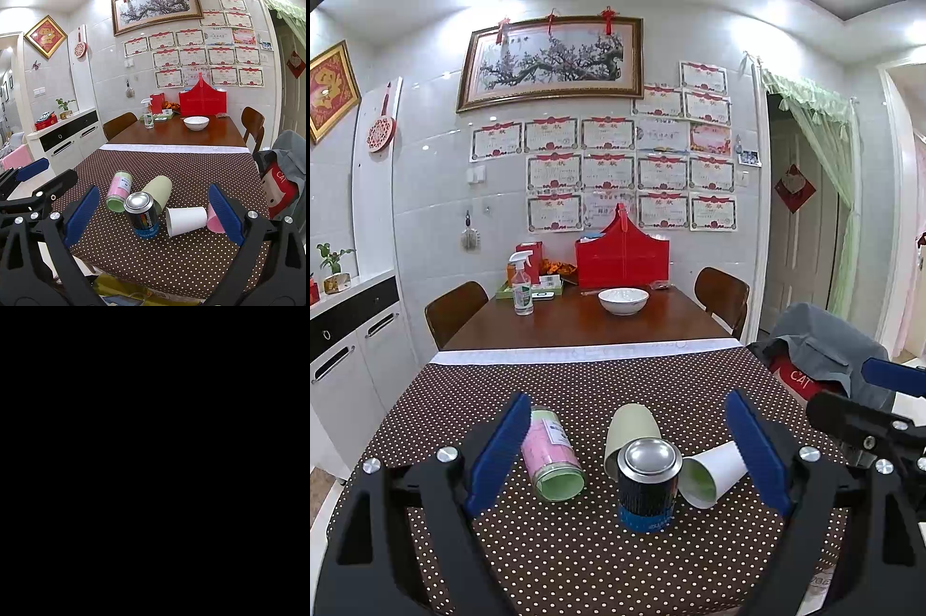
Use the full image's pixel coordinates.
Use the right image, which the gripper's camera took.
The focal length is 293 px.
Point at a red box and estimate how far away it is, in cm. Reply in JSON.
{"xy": [621, 256], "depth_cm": 123.8}
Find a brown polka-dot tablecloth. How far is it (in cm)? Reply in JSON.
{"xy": [577, 546], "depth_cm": 25.0}
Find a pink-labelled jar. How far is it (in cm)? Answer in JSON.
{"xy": [551, 455], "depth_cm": 31.3}
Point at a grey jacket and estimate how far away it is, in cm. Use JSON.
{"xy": [828, 346], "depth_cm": 66.2}
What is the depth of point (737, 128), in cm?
125.6
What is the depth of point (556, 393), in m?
0.538
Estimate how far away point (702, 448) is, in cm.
39.8
